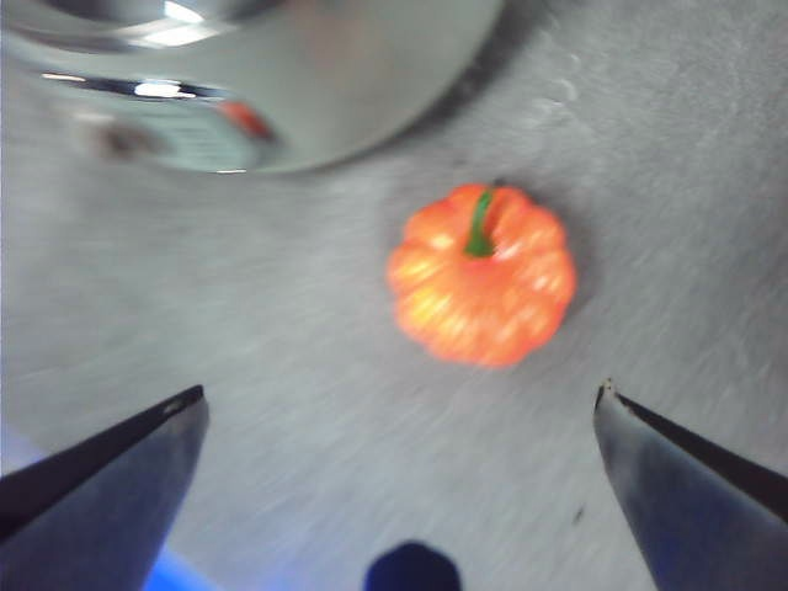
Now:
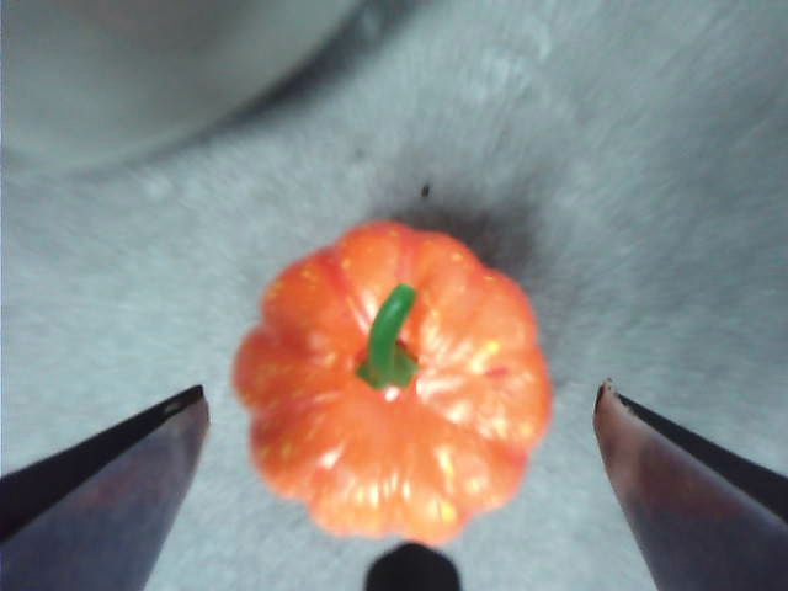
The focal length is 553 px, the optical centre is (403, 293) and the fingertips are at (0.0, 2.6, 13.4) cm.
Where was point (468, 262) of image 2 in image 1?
[523, 197]
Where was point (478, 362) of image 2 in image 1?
[528, 245]
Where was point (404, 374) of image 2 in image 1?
[486, 250]
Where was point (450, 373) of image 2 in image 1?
[511, 251]
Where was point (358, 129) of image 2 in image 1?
[459, 148]
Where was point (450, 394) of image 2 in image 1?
[511, 262]
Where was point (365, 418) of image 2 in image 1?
[463, 277]
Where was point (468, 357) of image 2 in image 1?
[522, 242]
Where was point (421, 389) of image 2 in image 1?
[495, 261]
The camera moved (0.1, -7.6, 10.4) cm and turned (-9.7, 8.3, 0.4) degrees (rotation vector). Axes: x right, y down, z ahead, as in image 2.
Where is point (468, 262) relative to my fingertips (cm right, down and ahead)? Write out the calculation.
Same point in image 1: (523, 197)
Lens distortion: small
With the camera's turn undone = (523, 197) rotated by (9.7, -8.3, -0.4) degrees = (443, 99)
Parallax in y = 99 − 262 = -163 px
Pixels from centre = 99 − 293 = -194 px
Depth = (focal length × move down − pixels from centre × move ahead) / parallax = (553 × (-7.6) − (-194) × 10.4) / (-163) = (-4202.8 − (-2017.6)) / (-163) = -2185.2 / (-163) = 13.4 cm
Right of the camera = (x − centre x) × depth / focal length = (468 − 403) × 13.4 / 553 = 1.6 cm
Down from the camera = (y − centre y) × depth / focal length = (262 − 293) × 13.4 / 553 = -0.8 cm
Offset = (right, down, depth) − fingertips = (1.6, -0.8, 13.4) − (0.0, 2.6, 13.4) = (1.6, -3.4, 0.0) cm
If I closed now, would that point be between the fingertips? no
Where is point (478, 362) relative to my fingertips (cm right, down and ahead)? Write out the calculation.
Same point in image 1: (528, 245)
Lens distortion: small
With the camera's turn undone = (528, 245) rotated by (9.7, -8.3, -0.4) degrees = (447, 150)
Parallax in y = 150 − 362 = -212 px
Pixels from centre = 150 − 293 = -143 px
Depth = (focal length × move down − pixels from centre × move ahead) / parallax = (553 × (-7.6) − (-143) × 10.4) / (-212) = (-4202.8 − (-1487.2)) / (-212) = -2715.6 / (-212) = 12.8 cm
Right of the camera = (x − centre x) × depth / focal length = (478 − 403) × 12.8 / 553 = 1.7 cm
Down from the camera = (y − centre y) × depth / focal length = (362 − 293) × 12.8 / 553 = 1.6 cm
Offset = (right, down, depth) − fingertips = (1.7, 1.6, 12.8) − (0.0, 2.6, 13.4) = (1.7, -1.0, -0.6) cm
If I closed now, would that point be between the fingertips? maybe
